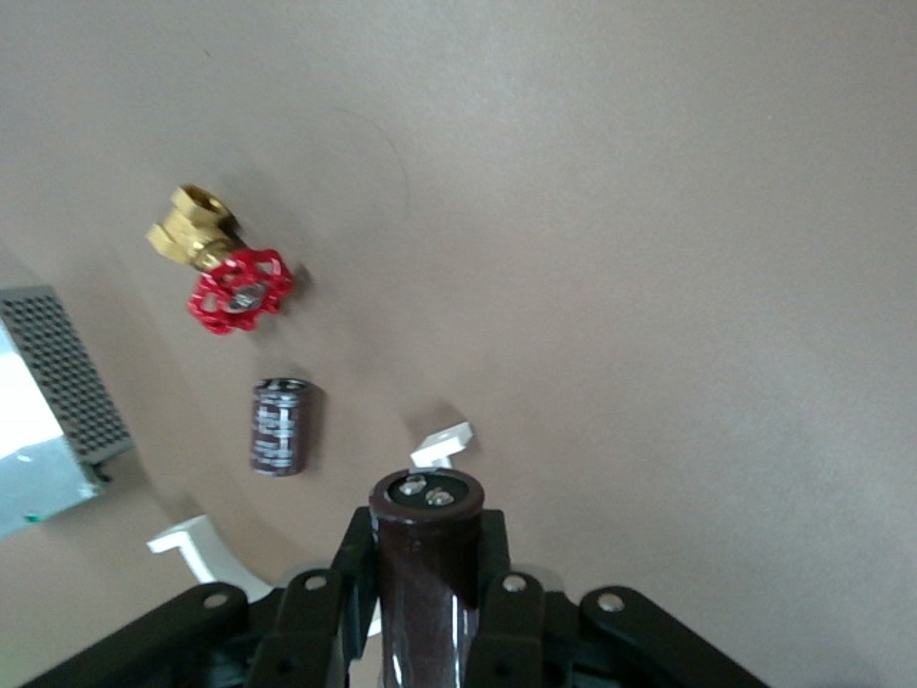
If a printer prints this photo starting from its top edge, which of the dark brown cylindrical capacitor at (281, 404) or the red valve wheel gets printed first?
a: the red valve wheel
b: the dark brown cylindrical capacitor
a
If you push the dark brown cylindrical capacitor toward the centre of the photo, on which side of it are you, left or right?
a: left
b: right
a
